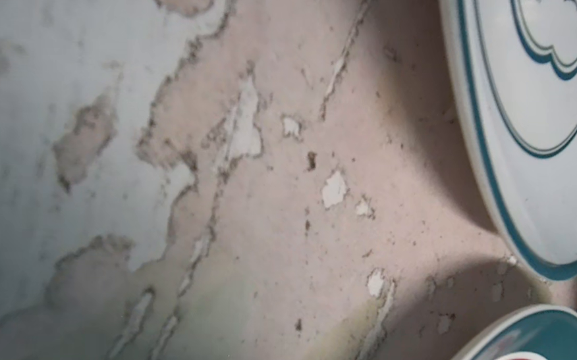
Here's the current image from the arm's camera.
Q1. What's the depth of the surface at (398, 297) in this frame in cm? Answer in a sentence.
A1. Relative to the camera, the surface at (398, 297) sits at a depth of 11.4 centimetres.

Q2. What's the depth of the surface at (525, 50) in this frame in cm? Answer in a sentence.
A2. Relative to the camera, the surface at (525, 50) sits at a depth of 13.6 centimetres.

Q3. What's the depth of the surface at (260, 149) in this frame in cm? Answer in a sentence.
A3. Relative to the camera, the surface at (260, 149) sits at a depth of 9.2 centimetres.

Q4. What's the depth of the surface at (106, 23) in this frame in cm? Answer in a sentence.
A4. Relative to the camera, the surface at (106, 23) sits at a depth of 7.8 centimetres.

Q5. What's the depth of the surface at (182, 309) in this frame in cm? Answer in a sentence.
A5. Relative to the camera, the surface at (182, 309) sits at a depth of 8.0 centimetres.

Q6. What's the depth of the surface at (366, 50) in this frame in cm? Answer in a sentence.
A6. Relative to the camera, the surface at (366, 50) sits at a depth of 10.9 centimetres.

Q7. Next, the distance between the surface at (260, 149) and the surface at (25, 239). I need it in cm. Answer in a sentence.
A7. Between the surface at (260, 149) and the surface at (25, 239), the distance is 4.3 centimetres.

